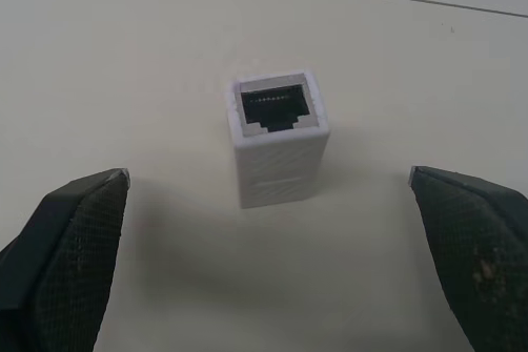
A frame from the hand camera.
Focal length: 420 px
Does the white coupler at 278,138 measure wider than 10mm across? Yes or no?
Yes
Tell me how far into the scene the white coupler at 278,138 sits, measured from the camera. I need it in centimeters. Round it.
9cm
